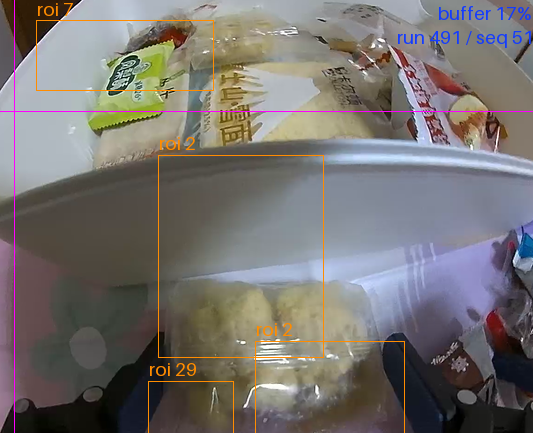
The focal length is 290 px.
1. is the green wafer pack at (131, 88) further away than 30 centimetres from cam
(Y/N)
N.
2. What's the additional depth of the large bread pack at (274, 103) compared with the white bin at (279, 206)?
It's 6.7 centimetres farther away.
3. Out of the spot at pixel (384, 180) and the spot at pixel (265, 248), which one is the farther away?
The spot at pixel (265, 248) is more distant.
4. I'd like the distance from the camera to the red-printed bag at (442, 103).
Around 11.7 centimetres.
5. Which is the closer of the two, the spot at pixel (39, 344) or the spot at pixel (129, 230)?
The spot at pixel (129, 230), I think.
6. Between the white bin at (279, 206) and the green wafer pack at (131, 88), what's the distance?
Looks like 13.0 centimetres.
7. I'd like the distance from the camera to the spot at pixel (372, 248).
Its depth is about 13.0 centimetres.
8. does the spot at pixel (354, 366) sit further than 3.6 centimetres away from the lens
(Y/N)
Y.
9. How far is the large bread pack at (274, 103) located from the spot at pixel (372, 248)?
Best guess: 8.6 centimetres.
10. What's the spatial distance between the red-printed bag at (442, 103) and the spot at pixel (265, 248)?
It comes to 11.4 centimetres.
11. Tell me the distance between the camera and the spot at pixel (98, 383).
Roughly 9.6 centimetres.
